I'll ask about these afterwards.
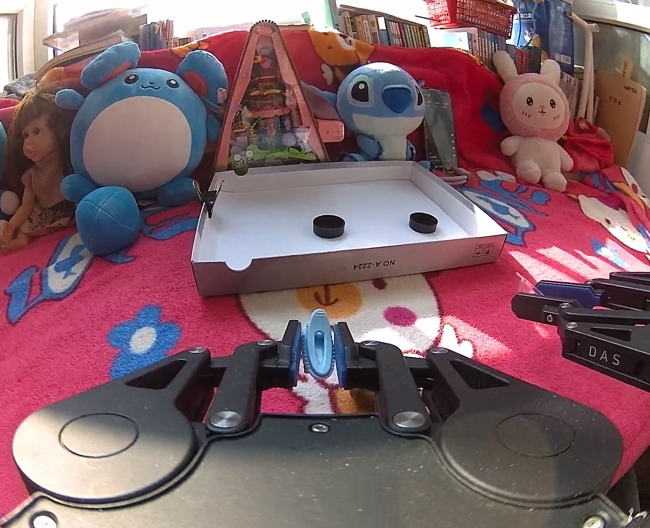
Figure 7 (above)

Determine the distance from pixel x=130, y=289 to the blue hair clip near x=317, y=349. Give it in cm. My estimate is 20.4 centimeters.
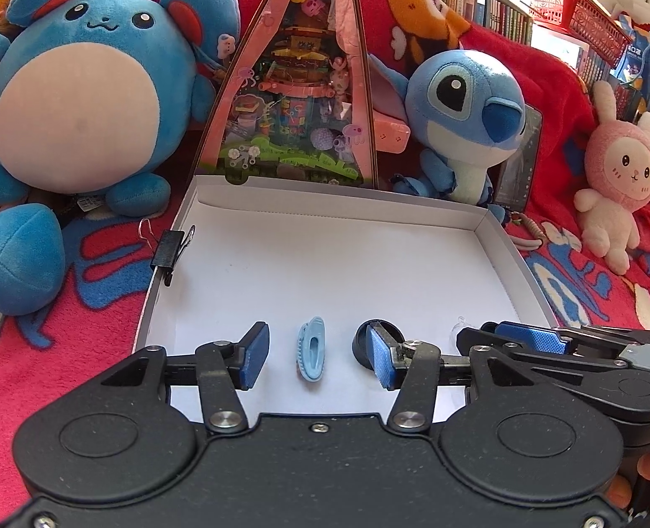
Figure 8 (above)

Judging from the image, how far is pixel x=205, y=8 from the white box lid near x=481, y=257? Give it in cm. That's roughly 34.2 centimeters.
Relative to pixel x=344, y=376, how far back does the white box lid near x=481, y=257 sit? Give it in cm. Around 11.0 centimeters deeper.
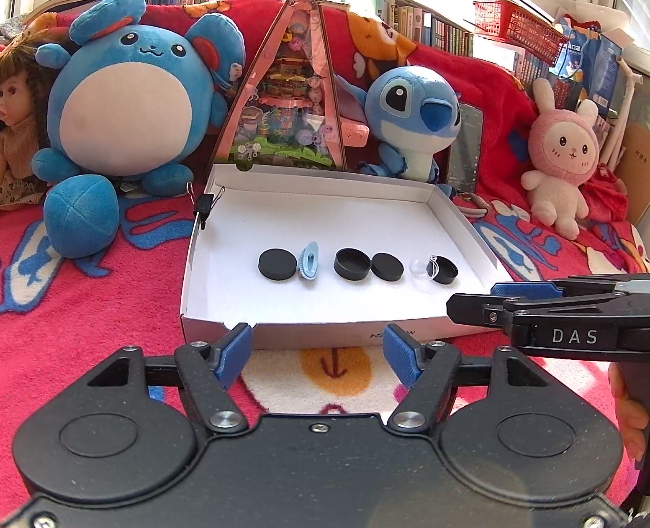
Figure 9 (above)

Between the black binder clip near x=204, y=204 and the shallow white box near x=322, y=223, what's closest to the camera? The black binder clip is closer to the camera.
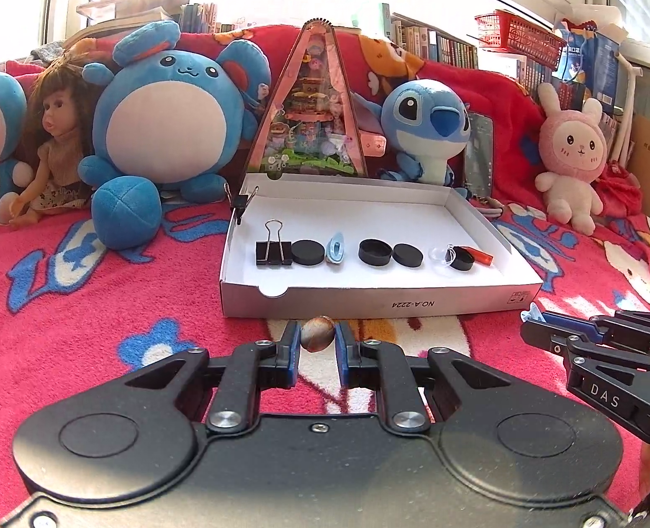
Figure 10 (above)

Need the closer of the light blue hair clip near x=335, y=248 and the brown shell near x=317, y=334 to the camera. The brown shell is the nearer one.
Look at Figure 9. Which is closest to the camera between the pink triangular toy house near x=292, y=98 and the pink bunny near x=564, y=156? I'd say the pink triangular toy house.
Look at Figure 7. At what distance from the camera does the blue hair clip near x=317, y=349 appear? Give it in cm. Its depth is about 13.5 centimeters.
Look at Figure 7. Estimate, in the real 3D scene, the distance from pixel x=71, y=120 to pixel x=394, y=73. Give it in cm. 46.8 centimeters
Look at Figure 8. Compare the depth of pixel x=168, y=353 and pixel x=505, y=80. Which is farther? Pixel x=505, y=80 is further.
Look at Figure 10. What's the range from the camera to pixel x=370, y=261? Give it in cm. I'd estimate 30.2 centimeters.
